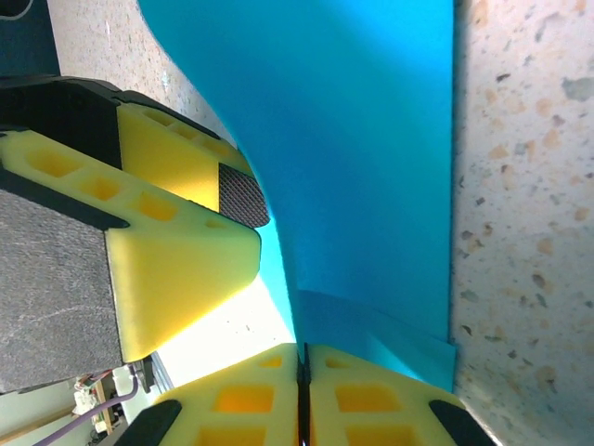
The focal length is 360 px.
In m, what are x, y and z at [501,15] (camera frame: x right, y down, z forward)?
(0.035, -0.036, 0.062)

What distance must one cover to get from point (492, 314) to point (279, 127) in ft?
0.256

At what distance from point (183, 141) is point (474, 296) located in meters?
0.101

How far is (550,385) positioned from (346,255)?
5.5 centimetres

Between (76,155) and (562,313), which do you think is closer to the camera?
(562,313)

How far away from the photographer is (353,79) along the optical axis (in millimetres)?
88

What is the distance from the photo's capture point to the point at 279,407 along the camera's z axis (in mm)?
60

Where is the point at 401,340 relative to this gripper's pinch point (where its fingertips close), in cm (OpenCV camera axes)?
(2.6, -0.4, 0.3)

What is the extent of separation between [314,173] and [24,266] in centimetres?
7.3

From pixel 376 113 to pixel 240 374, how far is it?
6.5cm

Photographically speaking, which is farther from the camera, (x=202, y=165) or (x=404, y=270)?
(x=202, y=165)

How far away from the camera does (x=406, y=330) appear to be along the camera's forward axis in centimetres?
9.4

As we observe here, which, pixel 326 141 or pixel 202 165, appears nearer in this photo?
pixel 326 141

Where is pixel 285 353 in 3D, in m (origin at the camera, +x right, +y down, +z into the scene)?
(-0.003, 0.029, 0.082)

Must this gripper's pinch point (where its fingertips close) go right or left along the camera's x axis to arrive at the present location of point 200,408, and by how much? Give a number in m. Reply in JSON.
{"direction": "left", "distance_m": 0.018}

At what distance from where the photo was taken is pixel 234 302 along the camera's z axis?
0.608ft

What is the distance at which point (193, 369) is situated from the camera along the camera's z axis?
0.916 ft

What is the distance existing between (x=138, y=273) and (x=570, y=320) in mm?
82

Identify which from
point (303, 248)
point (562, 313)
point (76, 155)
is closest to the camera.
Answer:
point (562, 313)

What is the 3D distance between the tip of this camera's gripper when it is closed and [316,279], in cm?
3.1

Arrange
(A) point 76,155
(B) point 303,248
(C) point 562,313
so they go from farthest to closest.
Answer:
(B) point 303,248, (A) point 76,155, (C) point 562,313

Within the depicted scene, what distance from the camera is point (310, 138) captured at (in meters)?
0.105

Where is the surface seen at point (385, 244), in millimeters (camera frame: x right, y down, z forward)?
(22, 5, 93)

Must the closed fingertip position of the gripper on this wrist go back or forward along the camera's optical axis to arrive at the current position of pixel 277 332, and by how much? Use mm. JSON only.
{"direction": "forward", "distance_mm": 61}

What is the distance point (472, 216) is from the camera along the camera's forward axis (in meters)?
0.074

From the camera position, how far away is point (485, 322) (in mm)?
76

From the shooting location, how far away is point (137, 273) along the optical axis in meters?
0.075
